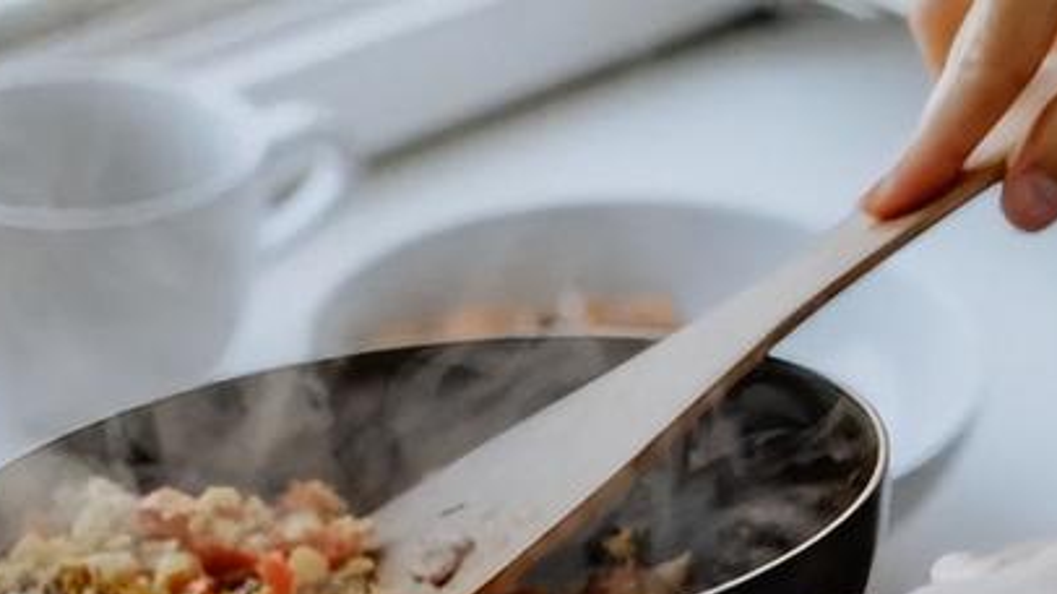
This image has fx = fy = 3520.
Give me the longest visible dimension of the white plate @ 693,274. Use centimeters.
19.5 centimeters.
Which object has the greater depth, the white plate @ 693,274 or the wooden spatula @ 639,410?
The white plate.
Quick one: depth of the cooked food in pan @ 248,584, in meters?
0.911 meters.
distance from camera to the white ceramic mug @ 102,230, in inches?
39.6 inches.
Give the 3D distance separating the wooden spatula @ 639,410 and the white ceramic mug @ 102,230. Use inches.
8.0 inches.
